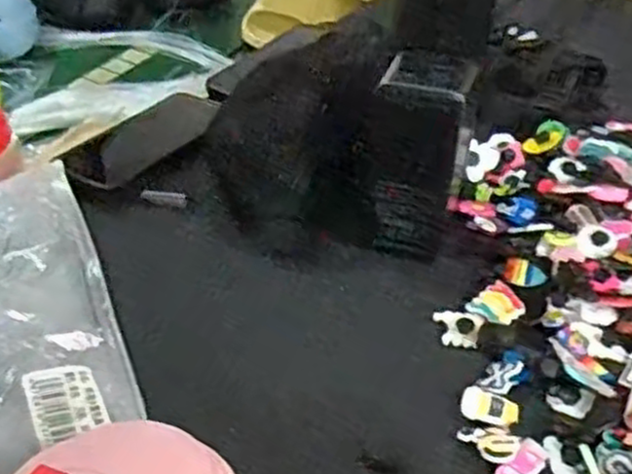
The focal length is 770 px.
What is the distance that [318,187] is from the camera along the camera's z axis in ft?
1.86

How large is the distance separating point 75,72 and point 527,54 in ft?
1.84

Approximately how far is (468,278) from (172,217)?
21.4 cm

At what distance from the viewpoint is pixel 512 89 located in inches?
26.26

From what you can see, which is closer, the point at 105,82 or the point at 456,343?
the point at 456,343

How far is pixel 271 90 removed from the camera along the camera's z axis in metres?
0.60

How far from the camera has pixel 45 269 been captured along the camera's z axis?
0.49 meters

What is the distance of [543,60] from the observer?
27.57 inches

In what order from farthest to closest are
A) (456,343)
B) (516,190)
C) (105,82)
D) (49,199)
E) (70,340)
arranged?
(105,82) → (516,190) → (49,199) → (456,343) → (70,340)

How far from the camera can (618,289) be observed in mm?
513

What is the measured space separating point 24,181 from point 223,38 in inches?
22.08

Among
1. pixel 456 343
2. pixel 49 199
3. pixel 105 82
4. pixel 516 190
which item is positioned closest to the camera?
pixel 456 343

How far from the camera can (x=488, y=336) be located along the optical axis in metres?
0.48

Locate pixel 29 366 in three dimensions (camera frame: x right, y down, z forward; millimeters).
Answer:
(-158, 71, 408)

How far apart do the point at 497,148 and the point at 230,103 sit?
21.3 cm

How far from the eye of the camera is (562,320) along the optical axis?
0.49m

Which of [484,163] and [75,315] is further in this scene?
[484,163]

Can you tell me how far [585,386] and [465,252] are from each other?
0.422 ft

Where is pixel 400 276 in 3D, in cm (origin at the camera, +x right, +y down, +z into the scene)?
(5.6, 2.7, 52.4)

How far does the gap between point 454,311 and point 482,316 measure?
0.71 inches

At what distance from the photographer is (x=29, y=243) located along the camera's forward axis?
51.1 centimetres

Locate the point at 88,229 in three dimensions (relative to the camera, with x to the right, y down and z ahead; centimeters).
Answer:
(-16.0, -0.6, 53.0)

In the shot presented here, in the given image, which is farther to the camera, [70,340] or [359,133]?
[359,133]
